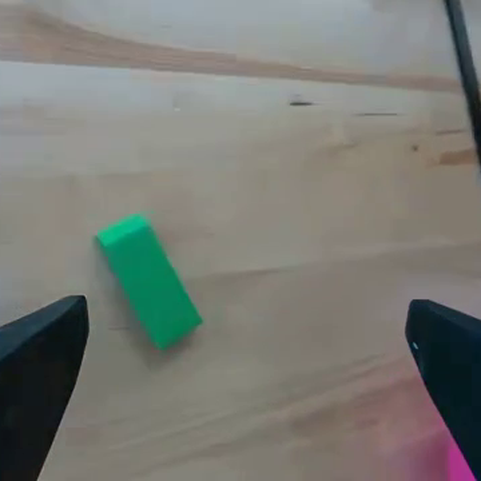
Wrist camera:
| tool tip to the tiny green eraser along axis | 5 centimetres |
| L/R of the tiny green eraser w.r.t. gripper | left |
